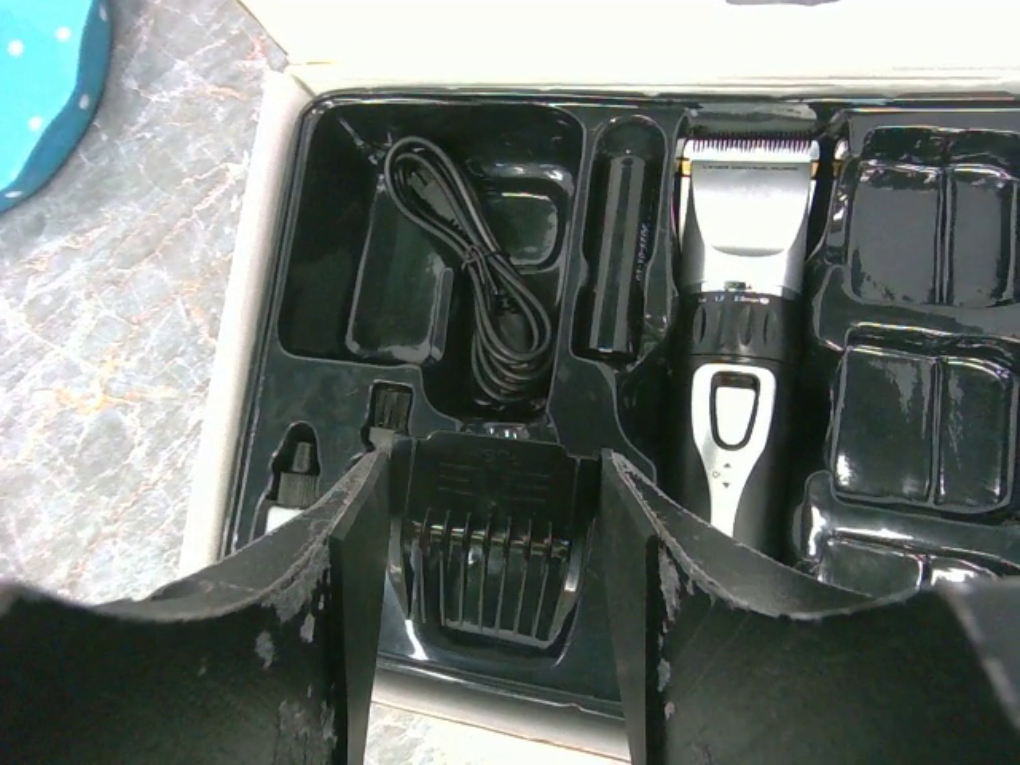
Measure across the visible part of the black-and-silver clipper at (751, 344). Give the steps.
Actual size ≈ 3.7 cm
Opposite edges: (672, 340), (798, 347)
Size in pixels = √((798 - 672)² + (347 - 340)²) = 126 px
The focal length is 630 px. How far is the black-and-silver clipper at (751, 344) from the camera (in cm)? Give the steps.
Depth = focal length · actual size / size in pixels = 630 · 3.7 / 126 = 18.5 cm
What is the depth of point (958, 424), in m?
0.178
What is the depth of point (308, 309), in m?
0.233
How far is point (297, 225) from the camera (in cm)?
22.3
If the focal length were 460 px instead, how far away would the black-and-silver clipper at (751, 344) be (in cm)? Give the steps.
Depth = focal length · actual size / size in pixels = 460 · 3.7 / 126 = 13.5 cm
